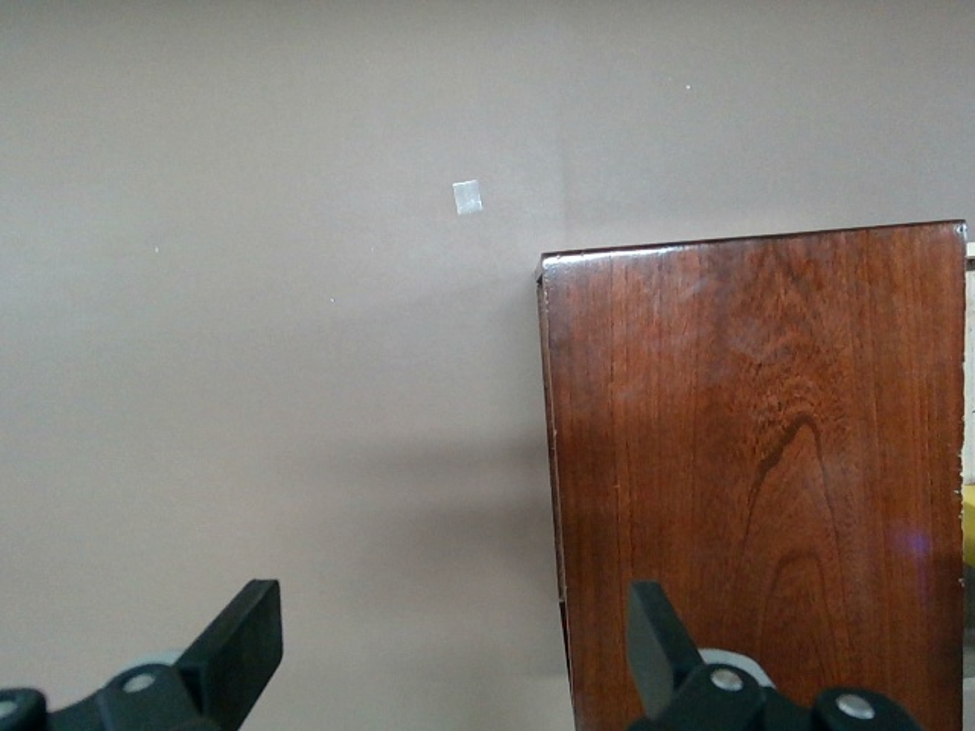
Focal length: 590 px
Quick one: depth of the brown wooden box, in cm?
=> From where the picture was taken, the brown wooden box is about 36.9 cm away.
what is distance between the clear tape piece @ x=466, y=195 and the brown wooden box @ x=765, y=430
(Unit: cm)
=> Straight-line distance, the clear tape piece @ x=466, y=195 to the brown wooden box @ x=765, y=430: 34.3 cm.
